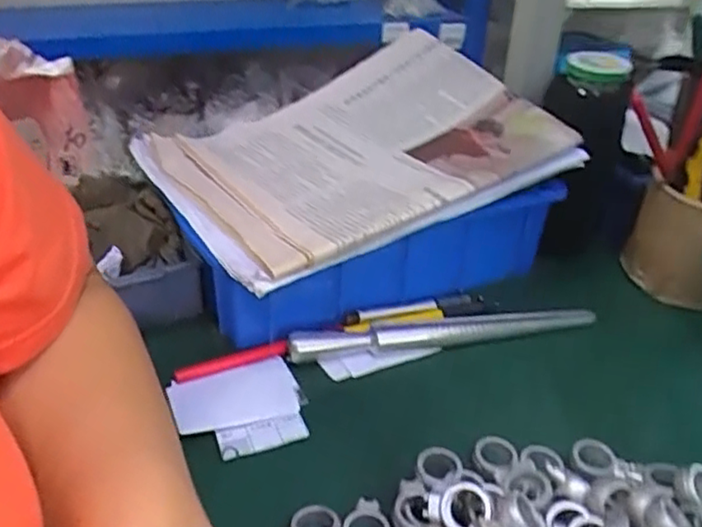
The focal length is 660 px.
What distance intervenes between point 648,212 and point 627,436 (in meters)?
0.18

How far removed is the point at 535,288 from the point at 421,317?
13.8 cm

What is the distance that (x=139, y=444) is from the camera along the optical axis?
269 mm

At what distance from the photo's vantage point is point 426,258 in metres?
0.50

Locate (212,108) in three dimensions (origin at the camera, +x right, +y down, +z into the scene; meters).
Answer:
(-0.495, -0.557, 2.367)

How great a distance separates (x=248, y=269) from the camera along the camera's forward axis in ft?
1.35

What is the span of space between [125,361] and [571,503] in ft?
0.80

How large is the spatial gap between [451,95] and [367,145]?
11.2 cm

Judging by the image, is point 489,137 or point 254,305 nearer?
point 254,305

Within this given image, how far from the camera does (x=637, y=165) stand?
23.97 inches

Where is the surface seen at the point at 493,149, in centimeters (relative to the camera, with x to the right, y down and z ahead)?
(11.5, -9.2, 53.3)

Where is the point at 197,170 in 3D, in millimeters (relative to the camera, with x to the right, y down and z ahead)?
(-117, -71, 504)

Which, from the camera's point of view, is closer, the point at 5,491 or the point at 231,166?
the point at 5,491

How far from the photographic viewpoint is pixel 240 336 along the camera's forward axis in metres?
0.48

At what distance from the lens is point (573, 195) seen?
545 mm

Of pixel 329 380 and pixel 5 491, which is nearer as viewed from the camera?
pixel 5 491

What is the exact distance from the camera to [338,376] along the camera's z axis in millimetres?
471

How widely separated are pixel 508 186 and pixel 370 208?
0.11 m

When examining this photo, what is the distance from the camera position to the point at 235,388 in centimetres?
44.0

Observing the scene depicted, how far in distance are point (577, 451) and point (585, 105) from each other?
11.65 inches

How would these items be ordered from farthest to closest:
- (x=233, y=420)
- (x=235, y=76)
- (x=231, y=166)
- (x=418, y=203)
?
(x=235, y=76) > (x=231, y=166) > (x=418, y=203) > (x=233, y=420)

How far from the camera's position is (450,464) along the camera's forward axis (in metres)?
0.38

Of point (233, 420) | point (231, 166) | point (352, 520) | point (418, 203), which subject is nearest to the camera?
point (352, 520)
